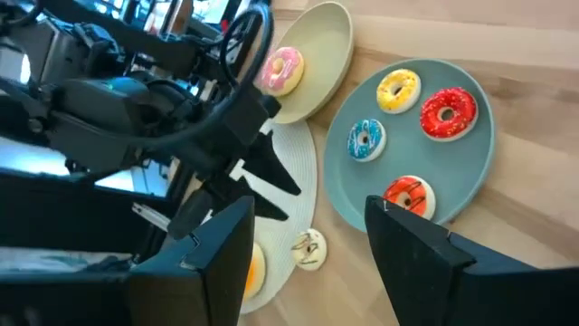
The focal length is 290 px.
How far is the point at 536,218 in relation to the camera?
0.690 feet

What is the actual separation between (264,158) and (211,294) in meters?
0.268

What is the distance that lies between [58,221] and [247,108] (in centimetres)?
64.4

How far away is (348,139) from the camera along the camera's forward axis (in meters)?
0.348

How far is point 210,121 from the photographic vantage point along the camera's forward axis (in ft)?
0.842

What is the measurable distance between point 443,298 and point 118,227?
0.824 m

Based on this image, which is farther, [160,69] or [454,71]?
[160,69]

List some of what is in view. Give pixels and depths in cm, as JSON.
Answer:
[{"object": "cream plate", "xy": [330, 45], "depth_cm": 44.2}, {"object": "teal plate", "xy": [470, 172], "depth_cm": 24.4}, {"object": "pink-frosted donut", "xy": [282, 70], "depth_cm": 47.3}]

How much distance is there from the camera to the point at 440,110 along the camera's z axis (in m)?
0.269

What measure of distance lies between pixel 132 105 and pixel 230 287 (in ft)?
0.607

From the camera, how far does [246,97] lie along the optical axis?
0.258m

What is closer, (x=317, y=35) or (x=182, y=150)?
(x=182, y=150)

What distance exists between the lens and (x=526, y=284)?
0.143 feet

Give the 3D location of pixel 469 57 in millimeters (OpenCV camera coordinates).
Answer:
(174, -100, 278)

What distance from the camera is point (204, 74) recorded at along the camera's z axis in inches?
25.84

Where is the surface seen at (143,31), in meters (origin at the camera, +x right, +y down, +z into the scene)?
(-0.263, -0.237, 0.529)

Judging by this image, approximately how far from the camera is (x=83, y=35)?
0.838 feet

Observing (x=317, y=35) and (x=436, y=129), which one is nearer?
(x=436, y=129)
